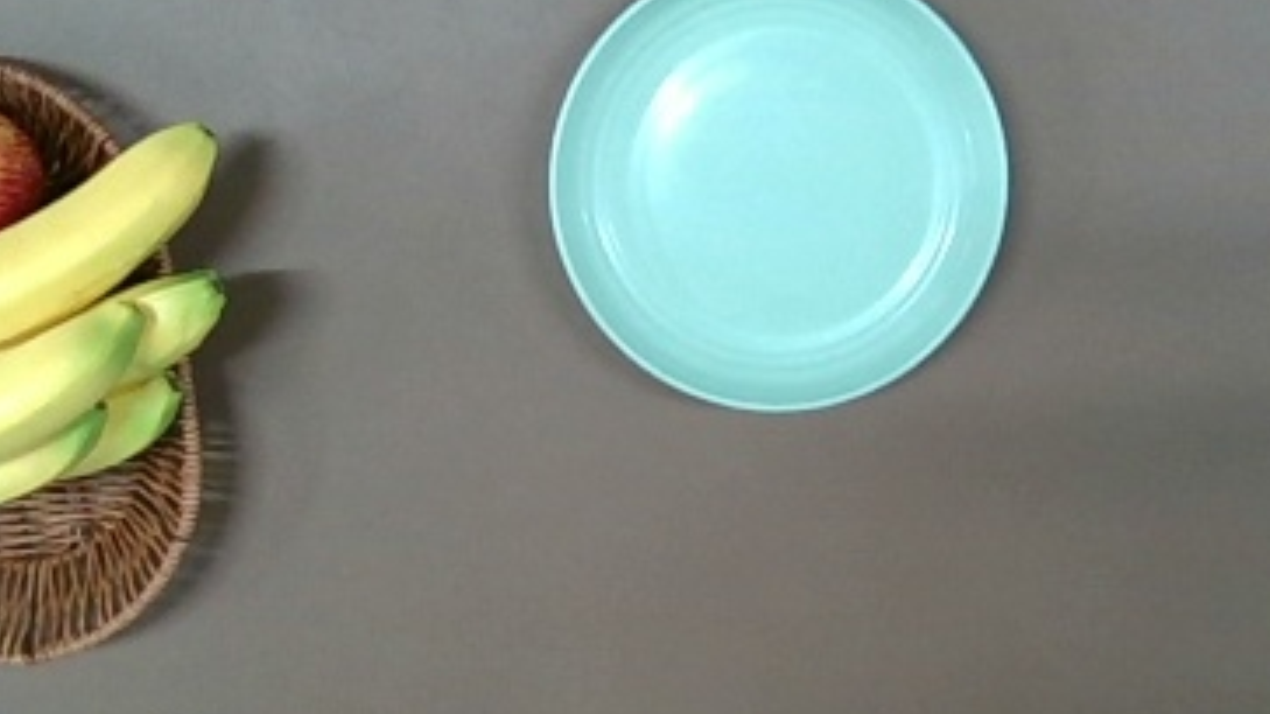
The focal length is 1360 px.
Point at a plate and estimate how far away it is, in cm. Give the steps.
Pixel: (781, 159)
Edges: (551, 180), (1005, 180)
Apparent size = 1005 - 551 = 454 px
Real size ≈ 19.8 cm
Distance from the camera = focal length * real size / apparent size = 1360 * 19.8 / 454 = 59.3 cm
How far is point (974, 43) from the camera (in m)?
0.604
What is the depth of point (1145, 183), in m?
0.611
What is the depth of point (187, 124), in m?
0.617
